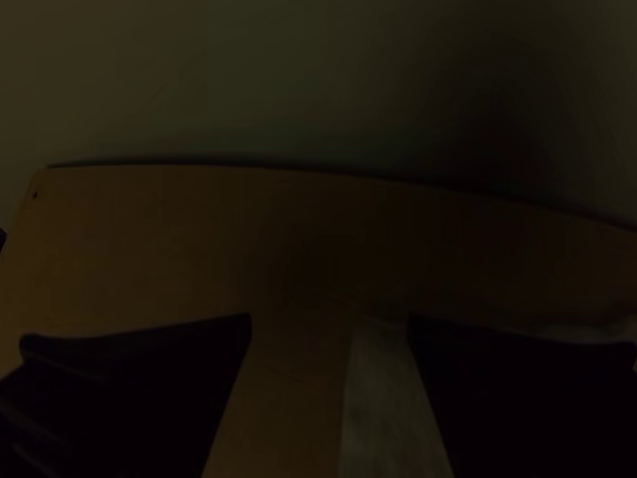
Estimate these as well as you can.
Depth of the point at <312, 359> from the viewer?
A. 129 millimeters
B. 229 millimeters
A

How far into the scene is the point at <394, 404>, counting from the camera?
A. 243 millimeters
B. 58 millimeters
C. 29 millimeters
D. 119 millimeters
D

For this image, determine the depth of the point at <465, 251>.
A. 154 millimeters
B. 75 millimeters
A

What's the range from the camera to the point at <402, 440>?
A. 200 millimeters
B. 111 millimeters
C. 361 millimeters
D. 652 millimeters
B

What is the depth value of the point at <352, 113>?
A. 222 millimeters
B. 157 millimeters
B

